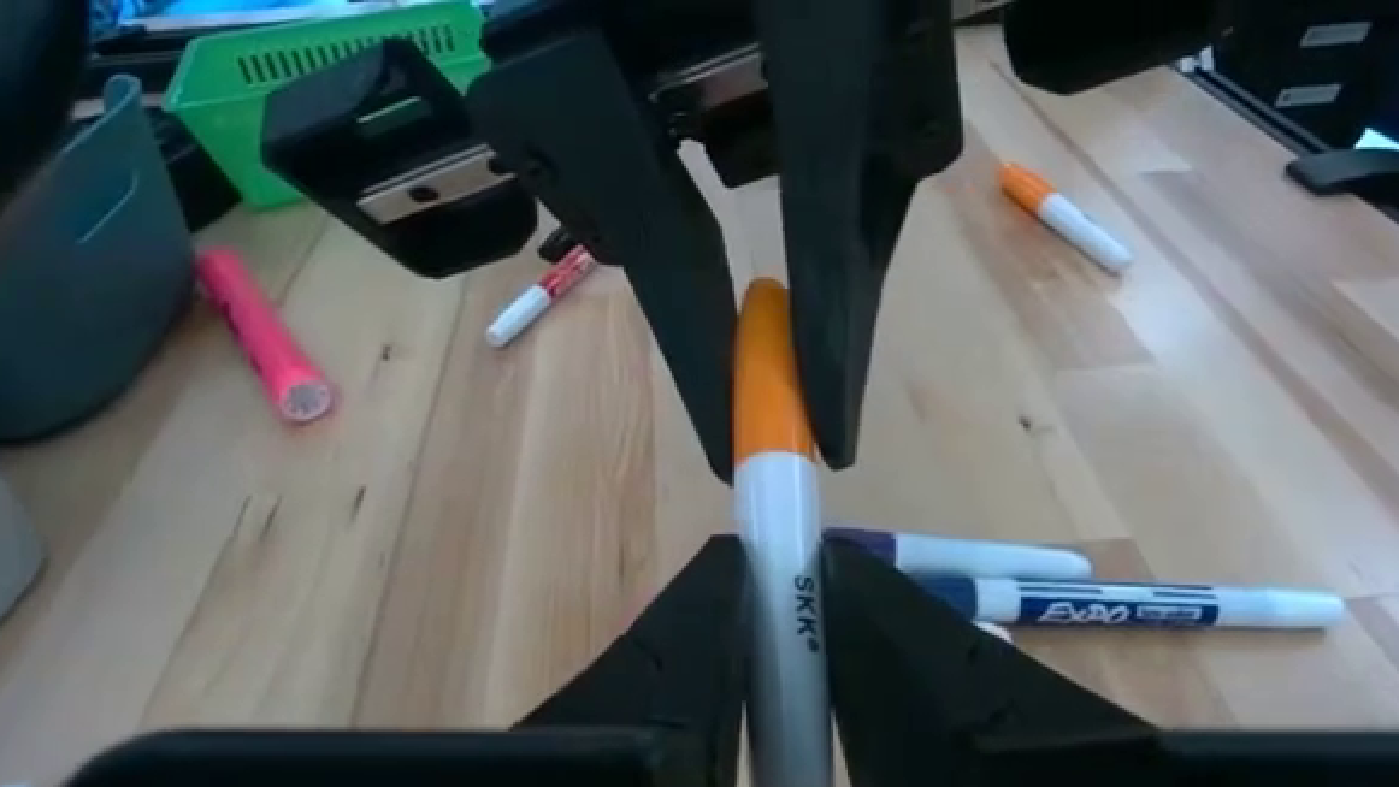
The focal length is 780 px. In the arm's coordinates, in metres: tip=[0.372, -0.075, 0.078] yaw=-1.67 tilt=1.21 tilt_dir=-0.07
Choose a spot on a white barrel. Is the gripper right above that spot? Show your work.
White barrel: pixel (781, 600)
Spot straight below the gripper: (787, 576)
Error right in the picture ≈ -0.001 m
Error up in the picture ≈ -0.010 m
Picture right, in the arm's axes = (cos(yaw), sin(yaw)) = (cos(-1.67), sin(-1.67)) = (-0.099, -0.995)
Picture up, in the arm's axes = (-sin(yaw), cos(yaw)) = (0.995, -0.099)
Move = error right * picture right + error up * picture up = -0.001 * (-0.099, -0.995) + (-0.010) * (0.995, -0.099) = (-0.010, 0.002) m
Goal = tip + move = (0.372, -0.075) + (-0.010, 0.002) = (0.362, -0.073) m
Length of the move = sqrt((-0.010)^2 + 0.002^2) = 0.010 m
Lined up (within 0.02 m)? 0.010 < 0.02, so yes
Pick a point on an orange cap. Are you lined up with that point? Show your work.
Orange cap: pixel (766, 412)
Spot straight below the gripper: (787, 576)
Error right in the picture ≈ -0.001 m
Error up in the picture ≈ 0.019 m
Picture right, in the arm's axes = (cos(yaw), sin(yaw)) = (cos(-1.67), sin(-1.67)) = (-0.099, -0.995)
Picture up, in the arm's axes = (-sin(yaw), cos(yaw)) = (0.995, -0.099)
Move = error right * picture right + error up * picture up = -0.001 * (-0.099, -0.995) + 0.019 * (0.995, -0.099) = (0.019, -0.001) m
Goal = tip + move = (0.372, -0.075) + (0.019, -0.001) = (0.391, -0.076) m
Length of the move = sqrt(0.019^2 + (-0.001)^2) = 0.019 m
Lined up (within 0.02 m)? 0.019 < 0.02, so yes
